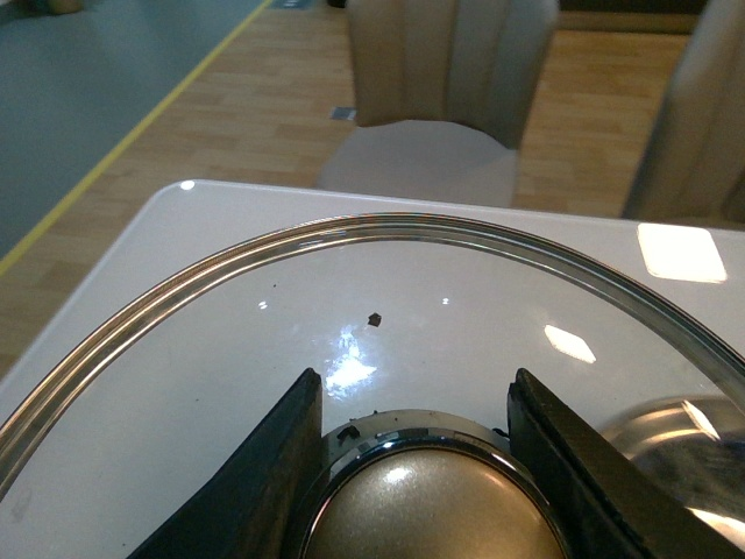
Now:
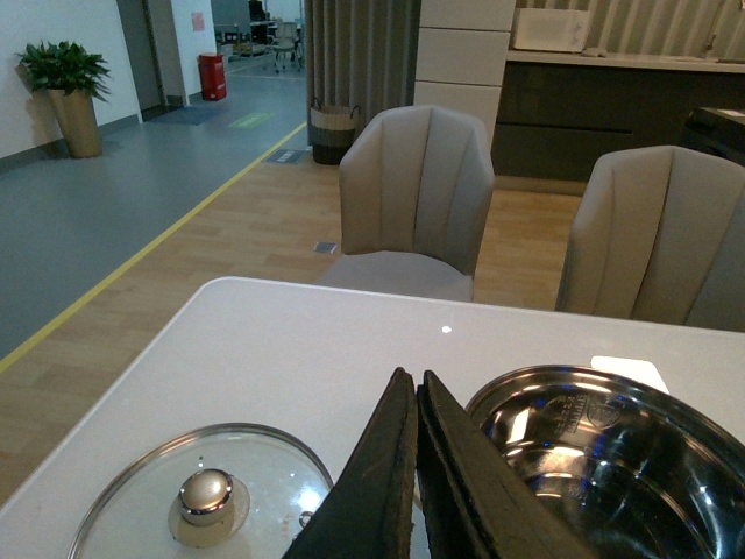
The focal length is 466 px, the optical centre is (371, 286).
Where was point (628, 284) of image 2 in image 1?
[730, 161]
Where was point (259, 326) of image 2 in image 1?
hidden
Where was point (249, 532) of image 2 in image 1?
out of view
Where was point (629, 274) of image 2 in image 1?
[736, 146]
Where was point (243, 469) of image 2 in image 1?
hidden
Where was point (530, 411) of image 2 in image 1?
hidden
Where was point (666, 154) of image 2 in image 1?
out of view
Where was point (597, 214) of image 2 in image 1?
[710, 61]
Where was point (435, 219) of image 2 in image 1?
[473, 76]
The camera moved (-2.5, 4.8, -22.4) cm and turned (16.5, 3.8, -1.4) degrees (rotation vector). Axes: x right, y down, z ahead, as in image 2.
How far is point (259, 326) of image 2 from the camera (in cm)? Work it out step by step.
In image 1: hidden, so can't triangulate
Depth by eye: about 72.9 cm
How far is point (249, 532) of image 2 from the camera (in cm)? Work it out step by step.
In image 1: out of view, so can't triangulate
Depth by eye: about 42.5 cm
